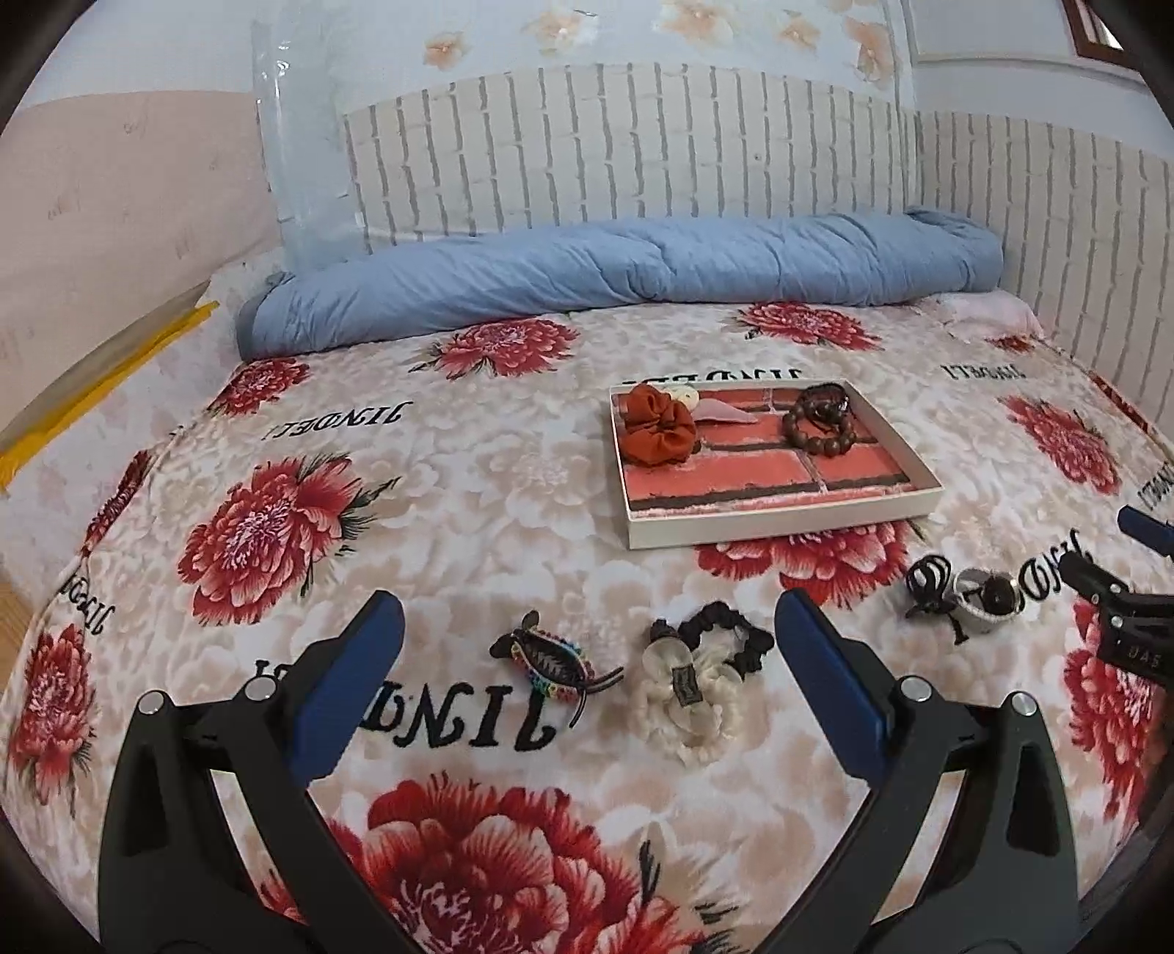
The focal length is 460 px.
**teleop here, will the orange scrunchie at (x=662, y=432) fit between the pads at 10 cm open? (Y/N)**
Y

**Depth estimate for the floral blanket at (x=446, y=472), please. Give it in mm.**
about 486 mm

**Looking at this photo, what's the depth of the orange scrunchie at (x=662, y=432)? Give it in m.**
about 0.467 m

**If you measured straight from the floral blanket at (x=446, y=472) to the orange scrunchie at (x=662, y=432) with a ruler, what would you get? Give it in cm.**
about 23.8 cm

